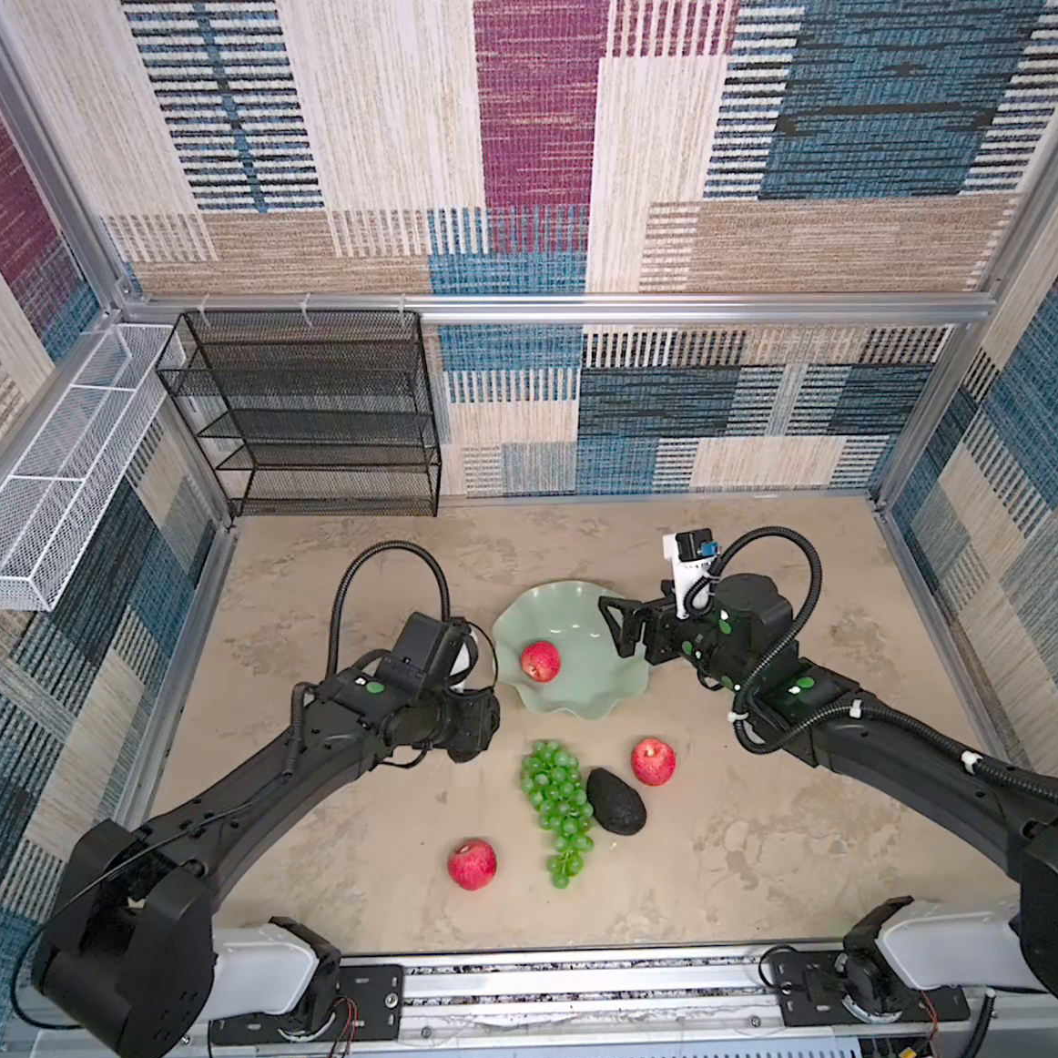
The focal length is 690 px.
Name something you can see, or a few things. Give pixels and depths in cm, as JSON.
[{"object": "green grape bunch", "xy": [554, 786], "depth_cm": 86.8}, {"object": "black wire shelf rack", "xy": [300, 413], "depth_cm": 112.9}]
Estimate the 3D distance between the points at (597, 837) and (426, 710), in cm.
33.9
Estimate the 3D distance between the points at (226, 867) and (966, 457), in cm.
110.6
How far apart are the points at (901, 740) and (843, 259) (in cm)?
69.5
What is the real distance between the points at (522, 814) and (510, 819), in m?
0.018
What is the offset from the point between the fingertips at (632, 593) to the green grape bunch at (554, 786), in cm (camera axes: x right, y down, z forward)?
-9.2, 24.4, 3.3
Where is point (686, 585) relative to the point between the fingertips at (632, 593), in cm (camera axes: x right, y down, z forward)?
4.1, -1.2, -10.6
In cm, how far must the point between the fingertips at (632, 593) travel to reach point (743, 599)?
21.1
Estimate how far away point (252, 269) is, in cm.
92.6
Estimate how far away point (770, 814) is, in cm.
88.0
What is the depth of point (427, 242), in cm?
90.8
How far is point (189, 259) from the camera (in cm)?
91.5
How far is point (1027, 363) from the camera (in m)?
0.913
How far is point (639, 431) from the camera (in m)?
1.171
